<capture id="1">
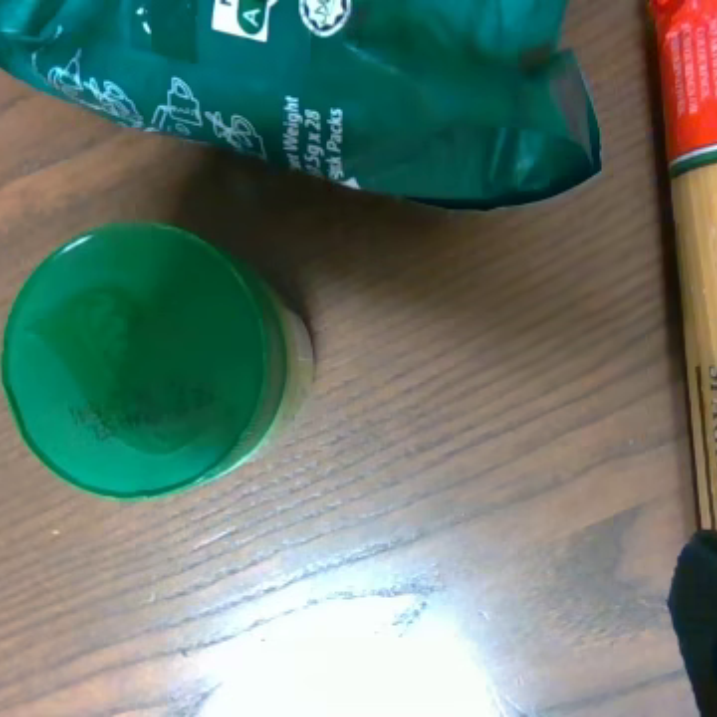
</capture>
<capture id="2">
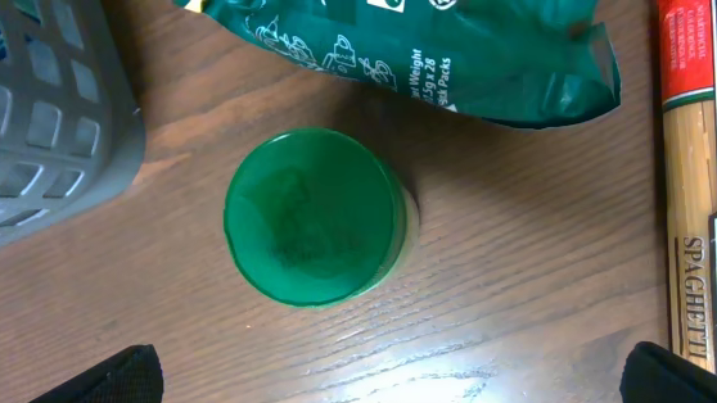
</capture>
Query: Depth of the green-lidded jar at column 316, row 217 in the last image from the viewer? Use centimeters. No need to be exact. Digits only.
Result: 15
